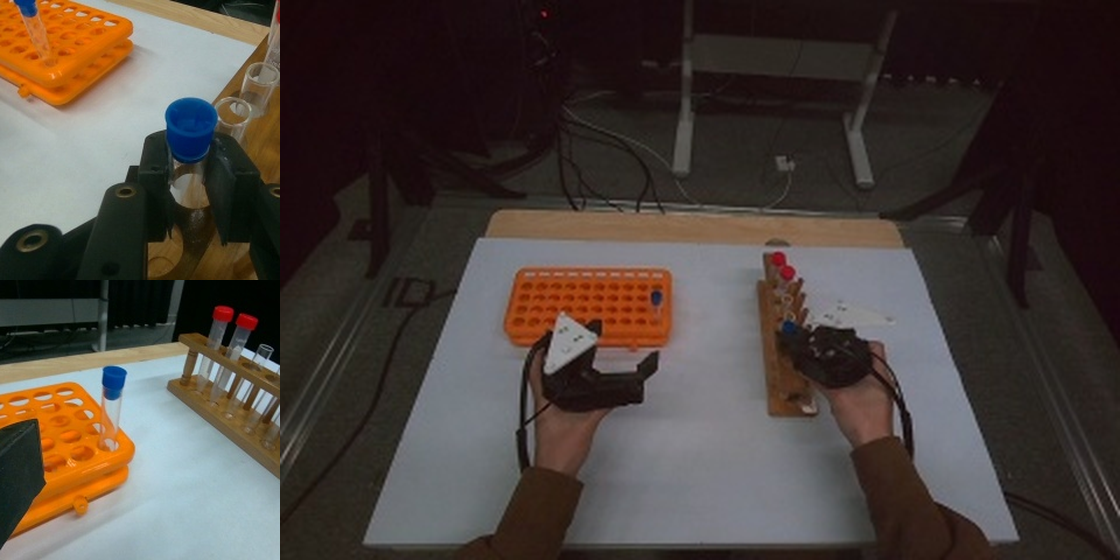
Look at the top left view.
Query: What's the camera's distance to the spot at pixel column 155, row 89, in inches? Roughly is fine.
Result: 11 inches.
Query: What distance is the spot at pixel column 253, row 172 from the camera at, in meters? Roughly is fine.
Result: 0.07 meters.
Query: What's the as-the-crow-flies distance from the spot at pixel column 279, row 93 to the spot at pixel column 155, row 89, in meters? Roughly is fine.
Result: 0.16 meters.
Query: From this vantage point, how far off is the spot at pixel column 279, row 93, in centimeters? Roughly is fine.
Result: 14 centimeters.
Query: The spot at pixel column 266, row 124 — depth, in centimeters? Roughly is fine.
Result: 12 centimeters.
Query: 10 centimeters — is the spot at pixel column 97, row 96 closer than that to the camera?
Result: No.
